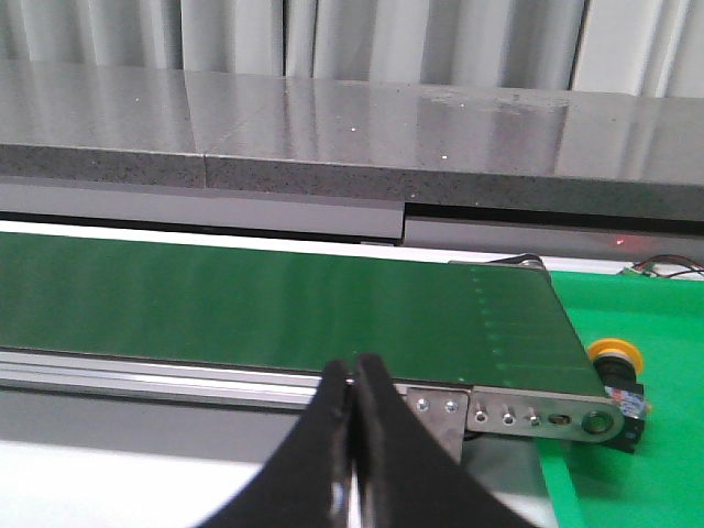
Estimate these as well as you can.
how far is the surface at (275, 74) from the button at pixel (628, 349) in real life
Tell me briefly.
About 1.005 m, straight-line.

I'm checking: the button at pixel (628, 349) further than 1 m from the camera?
No

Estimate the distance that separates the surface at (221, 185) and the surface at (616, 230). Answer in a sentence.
They're about 0.442 m apart.

